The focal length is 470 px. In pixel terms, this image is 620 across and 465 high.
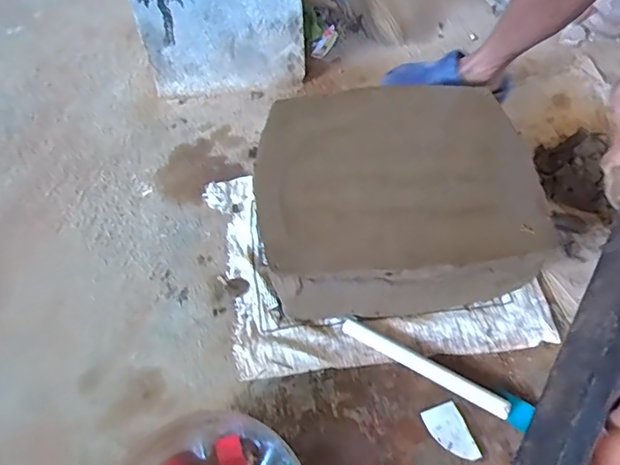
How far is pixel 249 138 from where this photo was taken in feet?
3.436

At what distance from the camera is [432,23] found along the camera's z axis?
1281 mm

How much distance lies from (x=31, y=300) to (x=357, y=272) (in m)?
0.557

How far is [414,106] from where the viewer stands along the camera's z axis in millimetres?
796

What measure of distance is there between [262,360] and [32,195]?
600mm

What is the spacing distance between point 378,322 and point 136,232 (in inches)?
19.17

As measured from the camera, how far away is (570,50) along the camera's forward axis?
1.223 metres

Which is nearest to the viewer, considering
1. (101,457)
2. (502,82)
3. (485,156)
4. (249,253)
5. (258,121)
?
(101,457)

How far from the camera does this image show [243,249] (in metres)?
0.853

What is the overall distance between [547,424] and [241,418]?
43.1 centimetres

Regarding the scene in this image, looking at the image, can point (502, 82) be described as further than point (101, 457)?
Yes

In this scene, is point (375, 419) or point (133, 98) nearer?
point (375, 419)

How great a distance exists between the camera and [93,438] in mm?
665

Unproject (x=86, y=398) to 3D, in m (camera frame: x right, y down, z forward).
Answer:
(-0.334, 0.248, 0.697)

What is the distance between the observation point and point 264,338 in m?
0.735

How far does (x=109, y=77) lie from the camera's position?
1159mm

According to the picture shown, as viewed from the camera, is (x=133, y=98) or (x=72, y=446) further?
(x=133, y=98)

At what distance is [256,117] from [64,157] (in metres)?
0.429

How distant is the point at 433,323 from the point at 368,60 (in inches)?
29.42

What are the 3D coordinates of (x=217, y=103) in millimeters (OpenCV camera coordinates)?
(-221, -307, 1114)

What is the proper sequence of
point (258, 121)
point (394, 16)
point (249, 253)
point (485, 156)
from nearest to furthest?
1. point (485, 156)
2. point (249, 253)
3. point (258, 121)
4. point (394, 16)

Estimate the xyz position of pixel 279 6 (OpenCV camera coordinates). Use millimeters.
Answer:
(-64, -483, 996)

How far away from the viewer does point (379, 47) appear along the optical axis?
4.057ft
